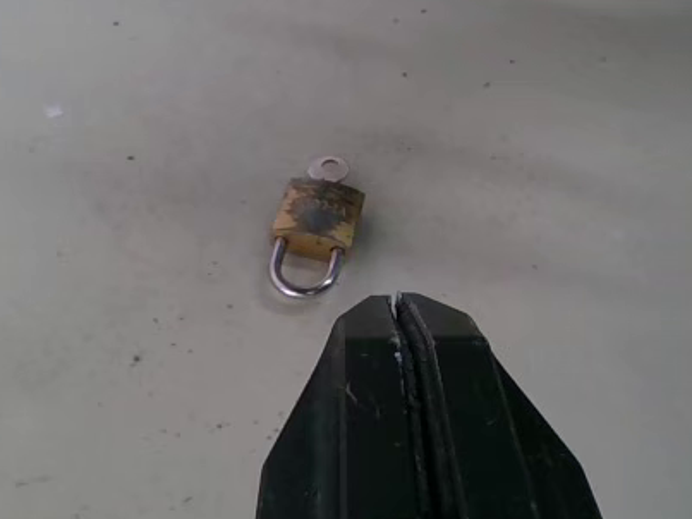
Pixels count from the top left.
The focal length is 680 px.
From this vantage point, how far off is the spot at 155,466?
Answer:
About 155 millimetres
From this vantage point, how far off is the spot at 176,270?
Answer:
About 191 millimetres
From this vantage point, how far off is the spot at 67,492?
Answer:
About 149 millimetres
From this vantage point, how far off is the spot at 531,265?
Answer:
About 206 millimetres
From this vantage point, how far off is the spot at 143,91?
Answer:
About 236 millimetres
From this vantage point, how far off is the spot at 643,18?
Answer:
About 300 millimetres
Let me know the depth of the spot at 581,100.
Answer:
About 258 millimetres
